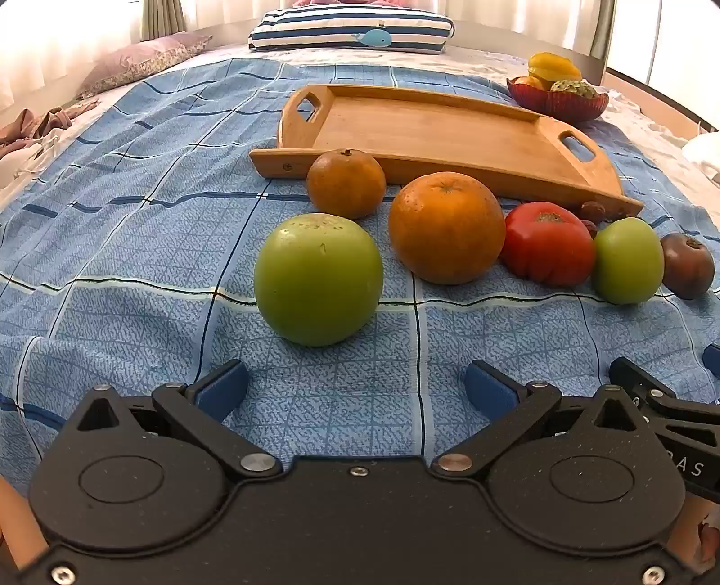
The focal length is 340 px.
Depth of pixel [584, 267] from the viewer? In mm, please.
175
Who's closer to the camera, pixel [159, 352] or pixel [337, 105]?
pixel [159, 352]
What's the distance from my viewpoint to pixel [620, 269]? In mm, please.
162
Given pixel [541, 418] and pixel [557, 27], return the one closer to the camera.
pixel [541, 418]
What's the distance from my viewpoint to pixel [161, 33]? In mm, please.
1073
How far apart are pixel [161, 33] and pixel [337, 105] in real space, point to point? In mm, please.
1525
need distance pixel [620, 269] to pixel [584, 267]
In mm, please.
26
